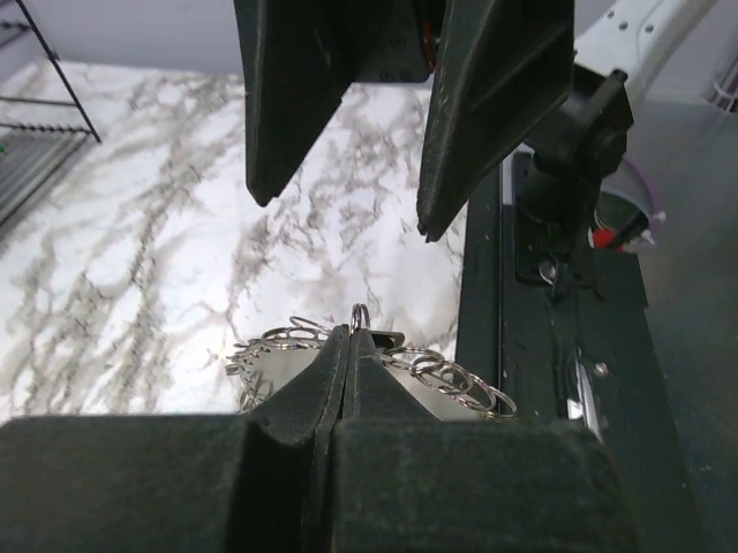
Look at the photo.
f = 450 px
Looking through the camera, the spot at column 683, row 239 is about 44.5 cm away.
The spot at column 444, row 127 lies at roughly 12.5 cm from the camera.
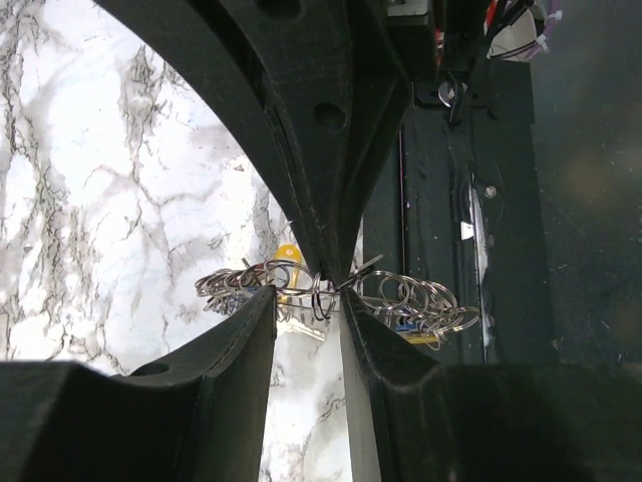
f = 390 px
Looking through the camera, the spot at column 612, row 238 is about 34.7 cm away.
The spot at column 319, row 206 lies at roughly 12.4 cm from the camera.
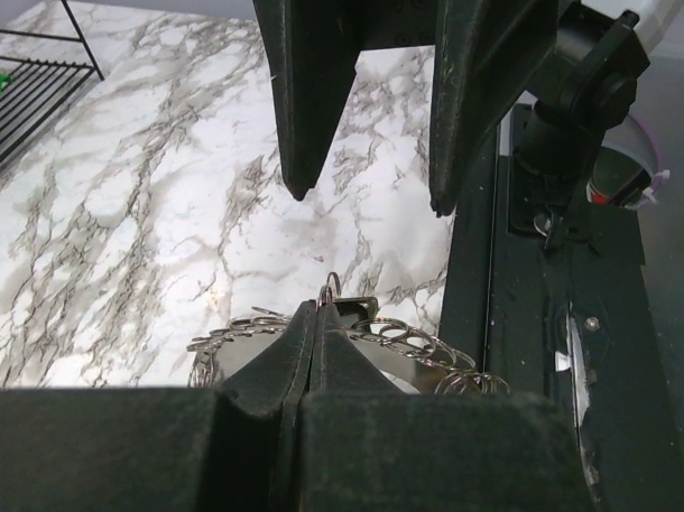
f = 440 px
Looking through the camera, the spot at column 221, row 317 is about 34.6 cm away.
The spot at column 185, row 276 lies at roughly 37.1 cm from the camera.
